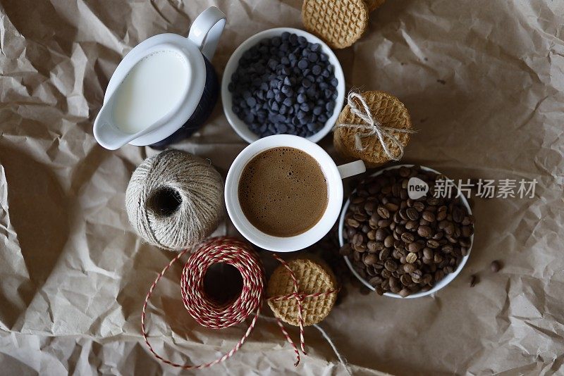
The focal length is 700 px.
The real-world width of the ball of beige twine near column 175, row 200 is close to 82 mm.
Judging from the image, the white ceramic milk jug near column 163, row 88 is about 144 mm long.
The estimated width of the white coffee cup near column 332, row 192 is 116 mm.
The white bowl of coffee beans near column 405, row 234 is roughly 115 mm across.
